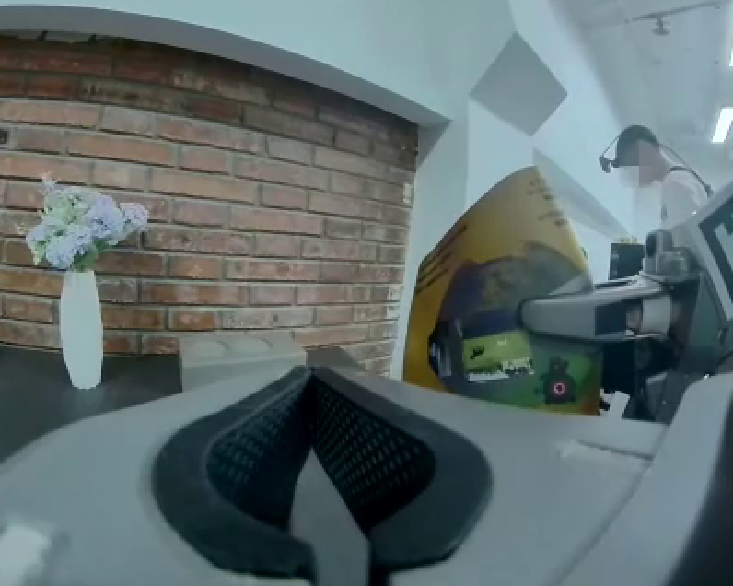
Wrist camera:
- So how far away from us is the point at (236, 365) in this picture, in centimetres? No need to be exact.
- 47 cm
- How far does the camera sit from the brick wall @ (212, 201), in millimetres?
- 499 mm
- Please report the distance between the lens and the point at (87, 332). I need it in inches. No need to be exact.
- 13 in
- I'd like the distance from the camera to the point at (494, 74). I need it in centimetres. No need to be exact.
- 59 cm
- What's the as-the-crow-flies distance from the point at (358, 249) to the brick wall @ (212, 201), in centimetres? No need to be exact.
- 40 cm
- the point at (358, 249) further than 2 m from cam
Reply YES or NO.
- NO
